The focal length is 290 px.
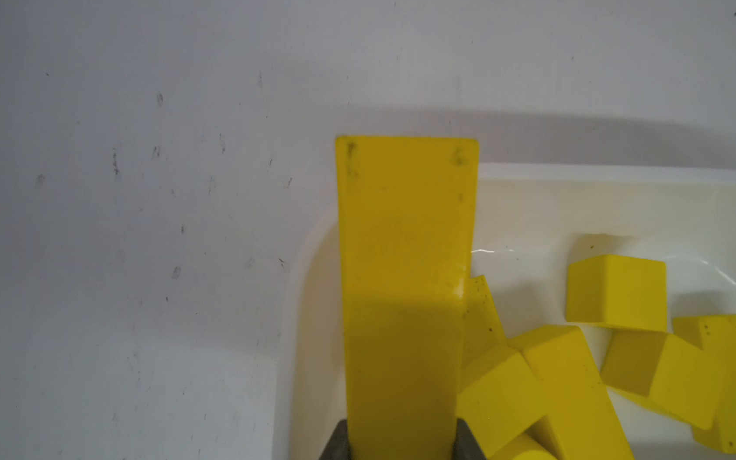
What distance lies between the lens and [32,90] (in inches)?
7.50

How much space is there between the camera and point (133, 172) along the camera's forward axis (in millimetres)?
179

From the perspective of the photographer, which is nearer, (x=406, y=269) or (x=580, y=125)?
(x=406, y=269)

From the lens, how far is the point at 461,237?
0.224 ft

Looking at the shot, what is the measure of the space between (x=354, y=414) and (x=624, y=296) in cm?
13.8

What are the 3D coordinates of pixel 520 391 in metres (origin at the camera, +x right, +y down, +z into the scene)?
(0.064, 0.064, 0.115)

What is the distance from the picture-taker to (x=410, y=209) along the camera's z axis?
0.068 meters

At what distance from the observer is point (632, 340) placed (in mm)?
136

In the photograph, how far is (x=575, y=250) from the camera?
15.9 centimetres

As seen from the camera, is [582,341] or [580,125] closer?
[582,341]

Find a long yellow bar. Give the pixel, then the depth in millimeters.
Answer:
(405, 252), 69 millimeters

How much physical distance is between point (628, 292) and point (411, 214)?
133 millimetres

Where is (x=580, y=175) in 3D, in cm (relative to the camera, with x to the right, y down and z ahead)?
(7.9, -1.9, 10.6)

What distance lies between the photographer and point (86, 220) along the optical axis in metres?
0.173

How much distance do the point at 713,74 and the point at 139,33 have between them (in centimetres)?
37.2

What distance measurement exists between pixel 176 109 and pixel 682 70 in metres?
0.326

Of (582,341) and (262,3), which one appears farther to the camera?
(262,3)

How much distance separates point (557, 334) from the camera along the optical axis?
5.10 inches
